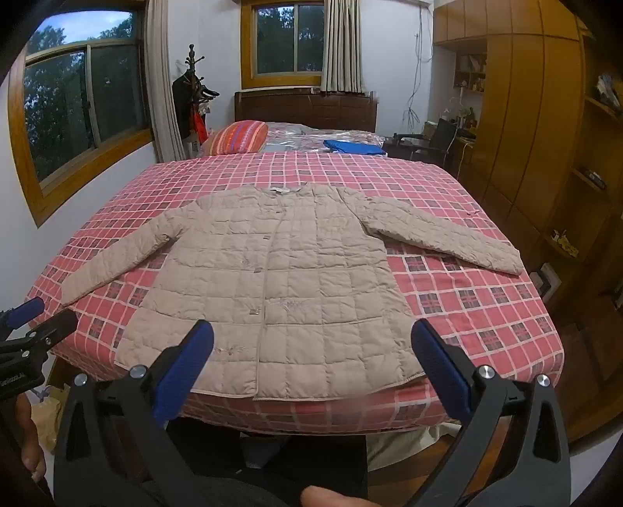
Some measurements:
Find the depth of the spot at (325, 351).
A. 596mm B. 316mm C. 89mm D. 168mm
B
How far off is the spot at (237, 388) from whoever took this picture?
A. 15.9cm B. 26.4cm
B
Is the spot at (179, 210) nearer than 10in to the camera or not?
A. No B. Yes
A
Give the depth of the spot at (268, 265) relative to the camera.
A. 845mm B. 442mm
B
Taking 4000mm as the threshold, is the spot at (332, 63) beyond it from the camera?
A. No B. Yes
A
